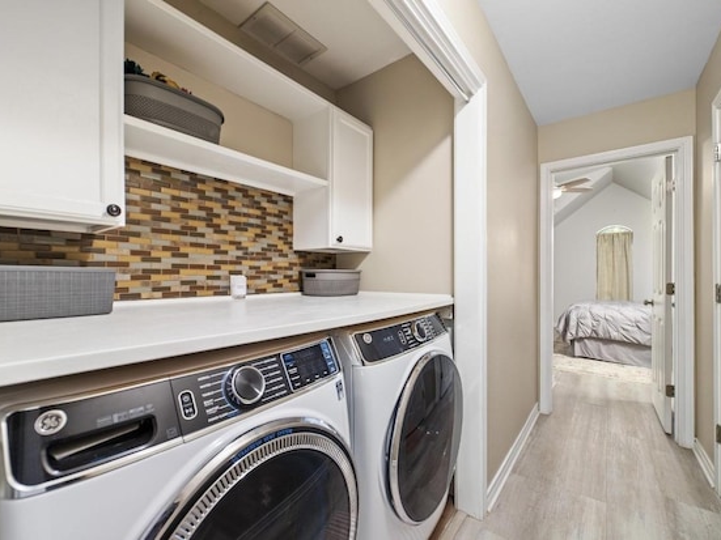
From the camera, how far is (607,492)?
178 centimetres

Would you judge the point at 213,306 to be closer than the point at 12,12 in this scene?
No

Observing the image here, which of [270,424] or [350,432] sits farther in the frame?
[350,432]

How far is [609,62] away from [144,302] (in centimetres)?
280

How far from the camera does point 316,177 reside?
1.74 m

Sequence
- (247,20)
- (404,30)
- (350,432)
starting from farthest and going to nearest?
(247,20), (404,30), (350,432)

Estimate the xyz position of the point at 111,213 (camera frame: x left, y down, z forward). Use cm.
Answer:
(70, -16, 92)

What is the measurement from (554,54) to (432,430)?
7.13ft

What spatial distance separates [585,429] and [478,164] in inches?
86.3

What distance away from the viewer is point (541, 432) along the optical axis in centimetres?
246

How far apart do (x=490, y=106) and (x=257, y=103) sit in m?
1.18

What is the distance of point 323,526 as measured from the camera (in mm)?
806

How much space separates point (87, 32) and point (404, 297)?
1445 mm

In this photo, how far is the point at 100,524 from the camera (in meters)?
0.45

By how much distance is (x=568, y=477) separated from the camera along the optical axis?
191cm

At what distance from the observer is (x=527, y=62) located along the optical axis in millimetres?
2058

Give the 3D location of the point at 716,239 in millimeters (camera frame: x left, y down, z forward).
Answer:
(-1886, -160, 1835)

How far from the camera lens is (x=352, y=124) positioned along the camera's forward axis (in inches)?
71.5

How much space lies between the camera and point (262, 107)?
1699 millimetres

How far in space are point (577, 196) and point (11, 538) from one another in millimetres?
7463

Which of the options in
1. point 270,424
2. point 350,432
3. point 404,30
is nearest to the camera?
point 270,424

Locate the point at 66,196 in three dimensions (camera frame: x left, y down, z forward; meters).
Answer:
(0.76, -0.19, 0.84)

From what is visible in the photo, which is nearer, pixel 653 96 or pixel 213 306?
pixel 213 306
